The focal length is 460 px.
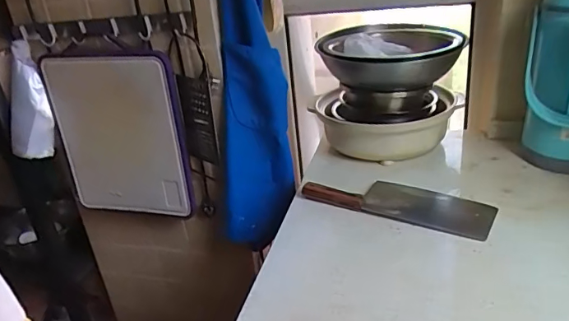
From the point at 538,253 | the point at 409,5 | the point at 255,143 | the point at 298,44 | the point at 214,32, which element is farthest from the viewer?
the point at 298,44

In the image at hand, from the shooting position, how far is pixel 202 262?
1.147 metres

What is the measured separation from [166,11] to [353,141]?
1.470 ft

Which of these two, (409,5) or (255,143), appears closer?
(255,143)

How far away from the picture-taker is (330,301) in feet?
2.067

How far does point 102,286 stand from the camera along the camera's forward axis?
4.376ft

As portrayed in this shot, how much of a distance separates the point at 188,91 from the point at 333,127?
306mm

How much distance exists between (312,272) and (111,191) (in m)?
0.585

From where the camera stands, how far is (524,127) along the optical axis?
2.979ft

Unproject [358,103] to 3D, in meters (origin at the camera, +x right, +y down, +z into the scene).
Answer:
(0.158, -0.122, 0.982)

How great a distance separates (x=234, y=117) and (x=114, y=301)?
0.735m

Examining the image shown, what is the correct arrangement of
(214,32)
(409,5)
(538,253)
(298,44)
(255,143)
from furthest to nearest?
(298,44) → (409,5) → (255,143) → (214,32) → (538,253)

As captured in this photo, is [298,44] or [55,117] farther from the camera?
[298,44]

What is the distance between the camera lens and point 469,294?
2.007 ft

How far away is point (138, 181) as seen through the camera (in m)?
1.028

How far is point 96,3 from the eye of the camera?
2.931ft

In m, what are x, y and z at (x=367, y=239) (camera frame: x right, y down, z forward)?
(0.138, 0.131, 0.763)

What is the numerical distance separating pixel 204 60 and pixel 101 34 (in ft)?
0.733

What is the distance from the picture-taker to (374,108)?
3.145 feet

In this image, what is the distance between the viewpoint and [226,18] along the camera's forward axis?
34.09 inches

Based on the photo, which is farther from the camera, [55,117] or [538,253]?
[55,117]

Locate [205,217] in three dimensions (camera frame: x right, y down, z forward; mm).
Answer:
(-180, 131, 1056)

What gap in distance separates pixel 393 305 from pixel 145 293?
83.7cm
